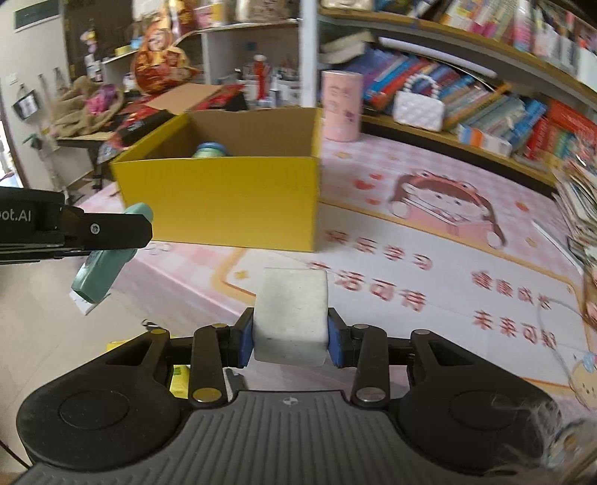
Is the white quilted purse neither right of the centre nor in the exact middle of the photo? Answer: no
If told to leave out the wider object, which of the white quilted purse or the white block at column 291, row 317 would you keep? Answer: the white block
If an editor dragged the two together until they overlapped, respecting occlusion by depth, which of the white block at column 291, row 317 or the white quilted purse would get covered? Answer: the white quilted purse
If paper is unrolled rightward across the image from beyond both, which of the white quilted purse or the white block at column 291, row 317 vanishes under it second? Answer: the white quilted purse
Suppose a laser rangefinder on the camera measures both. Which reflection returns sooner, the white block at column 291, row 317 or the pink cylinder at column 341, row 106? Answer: the white block
